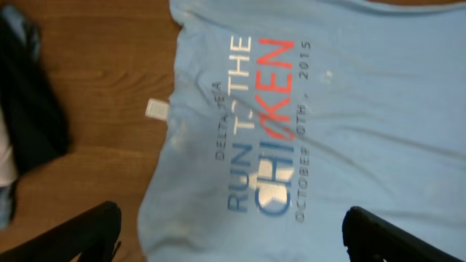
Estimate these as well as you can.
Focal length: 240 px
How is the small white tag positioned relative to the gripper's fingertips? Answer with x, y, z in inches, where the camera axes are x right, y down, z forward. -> -4.7, -2.7, 11.0
